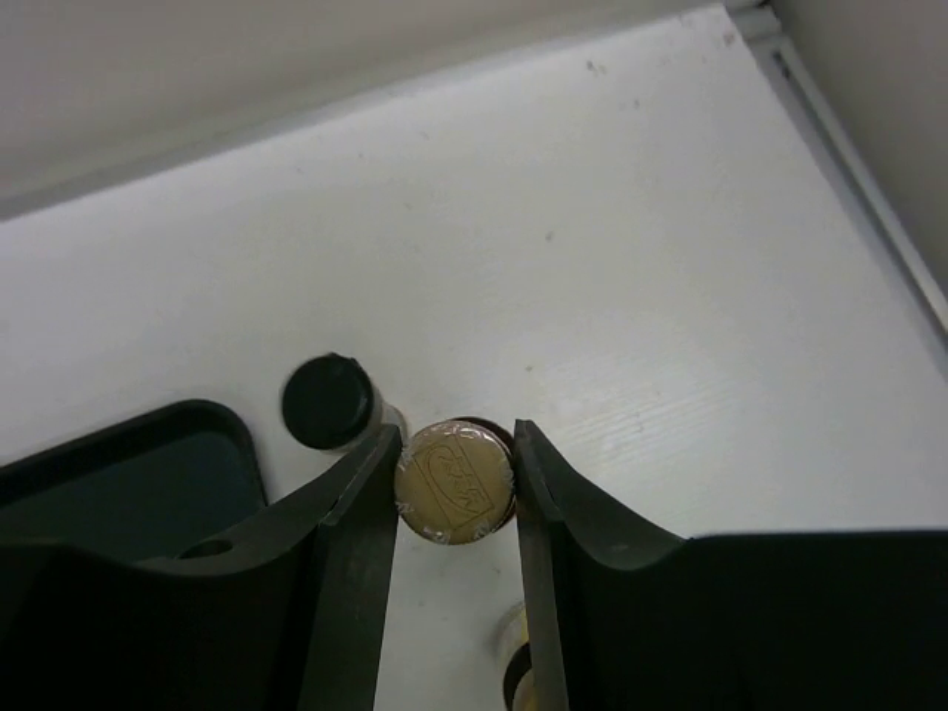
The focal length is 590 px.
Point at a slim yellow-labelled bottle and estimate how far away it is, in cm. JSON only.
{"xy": [456, 480], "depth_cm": 12.3}
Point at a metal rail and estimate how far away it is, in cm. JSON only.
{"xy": [840, 135], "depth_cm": 40.2}
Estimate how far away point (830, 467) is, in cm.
32.9
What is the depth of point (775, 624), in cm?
3.0
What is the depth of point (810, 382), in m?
0.34
